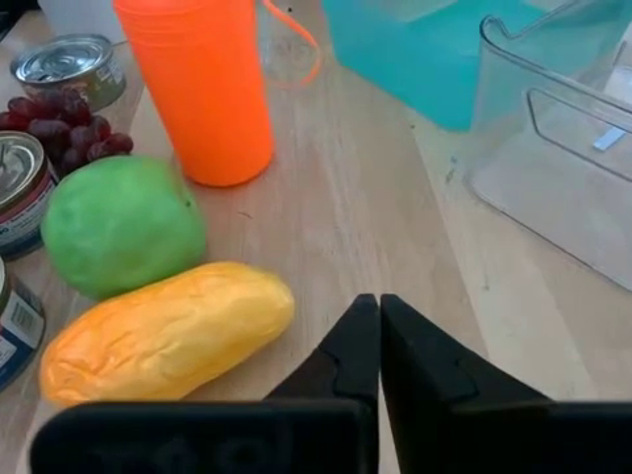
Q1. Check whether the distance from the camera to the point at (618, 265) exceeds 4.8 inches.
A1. yes

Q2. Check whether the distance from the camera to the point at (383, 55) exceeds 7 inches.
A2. yes

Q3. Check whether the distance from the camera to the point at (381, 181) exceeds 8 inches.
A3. yes

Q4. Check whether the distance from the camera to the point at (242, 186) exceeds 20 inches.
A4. no

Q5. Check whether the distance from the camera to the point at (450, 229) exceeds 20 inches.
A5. no

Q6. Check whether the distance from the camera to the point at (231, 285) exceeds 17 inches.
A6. no

